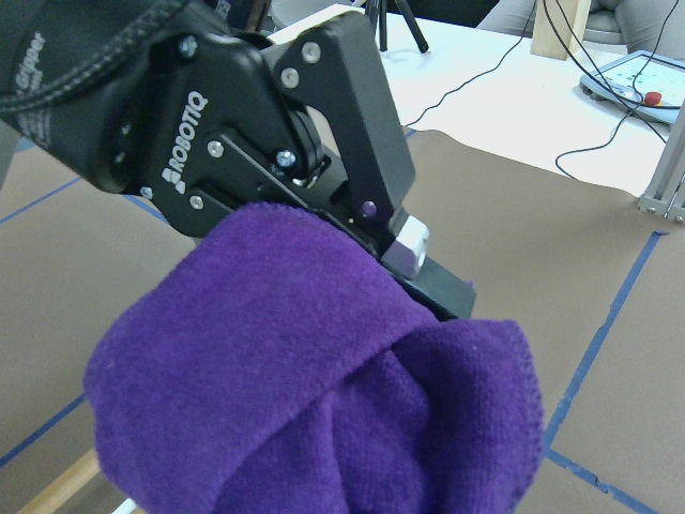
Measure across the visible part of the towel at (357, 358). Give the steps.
Physical size ≈ 11.9 cm
Endpoints: (91, 358), (531, 358)
Apparent size = 531 - 91 = 440 px
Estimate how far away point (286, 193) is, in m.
0.17
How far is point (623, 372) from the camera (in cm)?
48.9
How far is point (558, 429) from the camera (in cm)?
45.4
